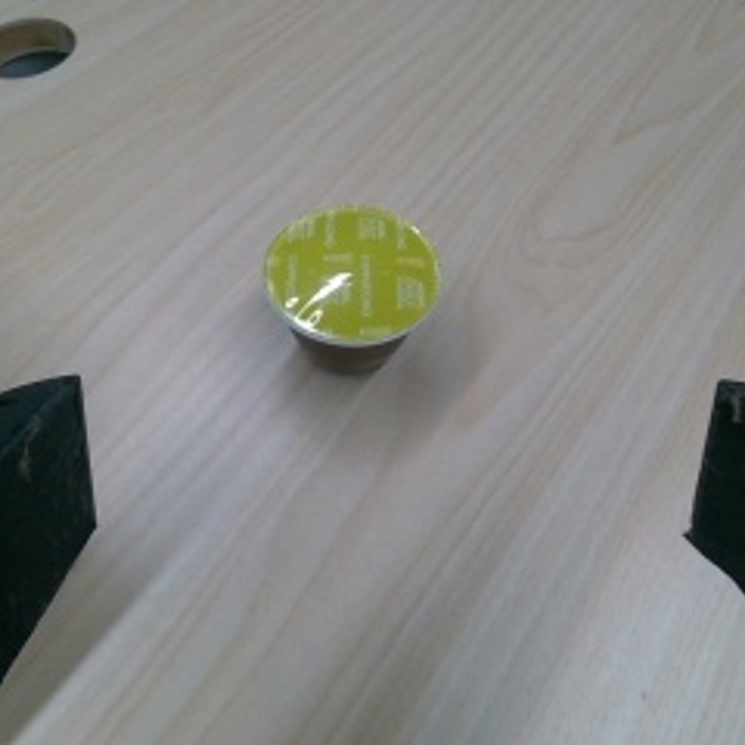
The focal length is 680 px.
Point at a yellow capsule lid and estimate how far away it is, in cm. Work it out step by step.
Position in the image: (352, 271)
Edges: (265, 277), (439, 277)
Apparent size = 439 - 265 = 174 px
Physical size ≈ 5.1 cm
Distance from the camera = focal length · physical size / apparent size = 680 · 5.1 / 174 = 19.9 cm
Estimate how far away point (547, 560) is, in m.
0.192
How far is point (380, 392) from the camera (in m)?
0.221
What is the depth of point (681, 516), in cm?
19.9
